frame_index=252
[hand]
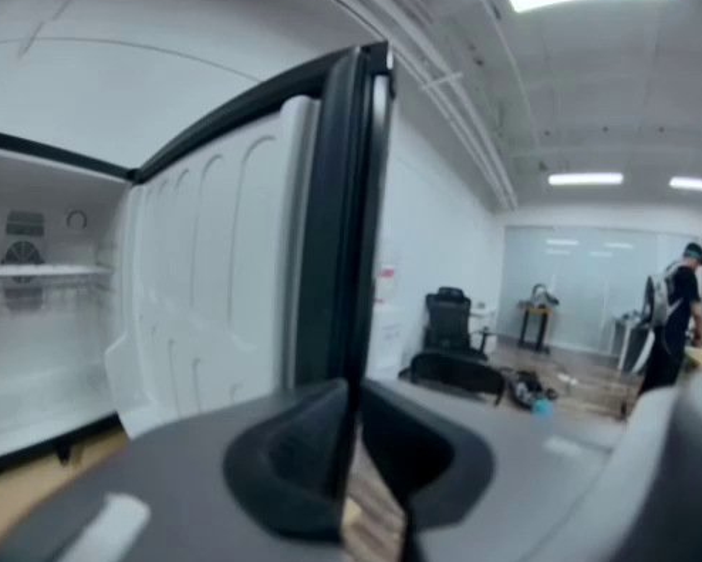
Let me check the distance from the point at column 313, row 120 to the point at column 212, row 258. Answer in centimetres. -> 11.2 cm
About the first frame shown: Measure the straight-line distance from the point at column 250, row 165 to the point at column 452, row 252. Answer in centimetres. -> 294.7 cm
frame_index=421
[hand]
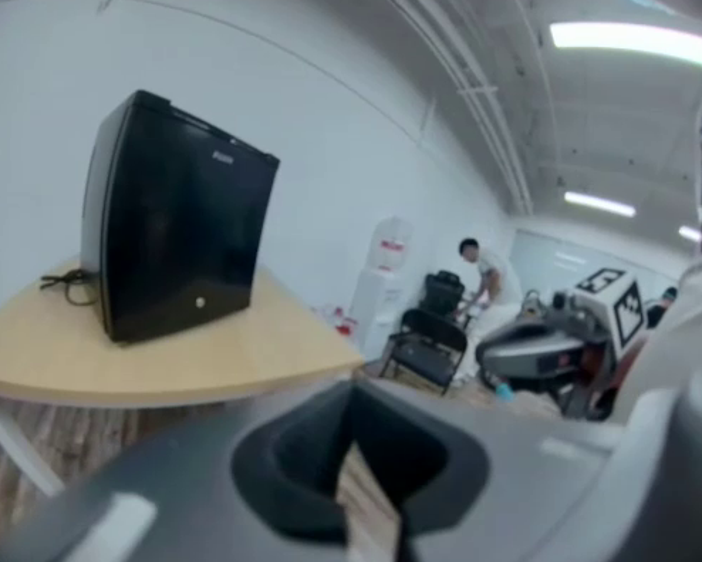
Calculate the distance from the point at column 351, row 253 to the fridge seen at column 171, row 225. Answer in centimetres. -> 145.8 cm
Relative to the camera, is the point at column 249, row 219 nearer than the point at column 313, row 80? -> yes
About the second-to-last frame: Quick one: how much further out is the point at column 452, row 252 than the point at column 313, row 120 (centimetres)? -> 257.8 cm
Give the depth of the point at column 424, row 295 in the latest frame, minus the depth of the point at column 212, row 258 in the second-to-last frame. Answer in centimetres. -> 258.6 cm
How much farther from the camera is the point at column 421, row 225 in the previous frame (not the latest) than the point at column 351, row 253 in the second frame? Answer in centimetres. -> 36.3 cm
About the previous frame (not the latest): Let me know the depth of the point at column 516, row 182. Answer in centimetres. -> 357.0 cm
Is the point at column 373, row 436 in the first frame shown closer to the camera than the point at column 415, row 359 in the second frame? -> yes
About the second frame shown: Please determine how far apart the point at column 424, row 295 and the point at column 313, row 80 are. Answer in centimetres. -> 253.4 cm
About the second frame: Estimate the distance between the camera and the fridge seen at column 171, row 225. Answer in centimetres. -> 34.0 cm
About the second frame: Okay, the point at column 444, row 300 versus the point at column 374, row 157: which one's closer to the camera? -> the point at column 374, row 157
